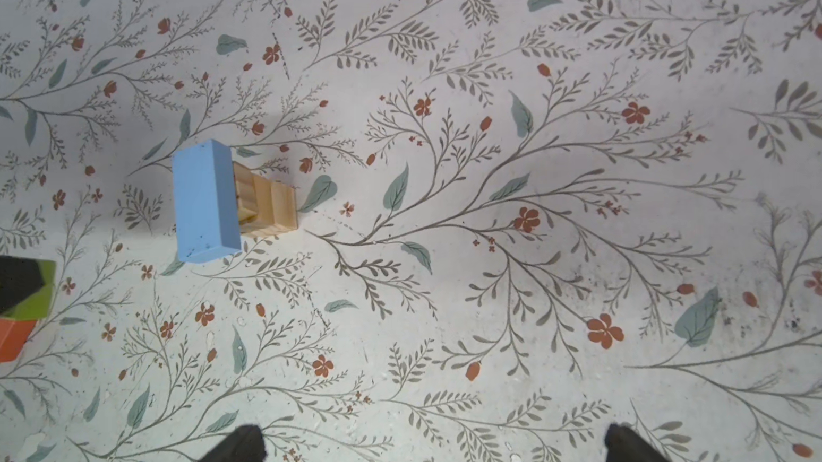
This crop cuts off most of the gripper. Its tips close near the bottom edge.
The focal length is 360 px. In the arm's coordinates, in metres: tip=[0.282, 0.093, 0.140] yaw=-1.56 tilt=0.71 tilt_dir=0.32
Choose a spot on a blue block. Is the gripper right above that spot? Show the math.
Blue block: pixel (203, 167)
Going straight down, the gripper lands at: (485, 377)
Gap right in the picture ≈ -0.144 m
Gap up in the picture ≈ 0.111 m
Picture right, in the arm's axes = (cos(yaw), sin(yaw)) = (cos(-1.56), sin(-1.56)) = (0.011, -1.000)
Picture up, in the arm's axes = (-sin(yaw), cos(yaw)) = (1.000, 0.011)
Move = gap right * picture right + gap up * picture up = -0.144 * (0.011, -1.000) + 0.111 * (1.000, 0.011) = (0.109, 0.145) m
Target = tip + move = (0.282, 0.093) + (0.109, 0.145) = (0.391, 0.238) m
Length of the move = sqrt(0.109^2 + 0.145^2) = 0.181 m
Lined up (within 0.02 m)? 0.181 >= 0.02, so no
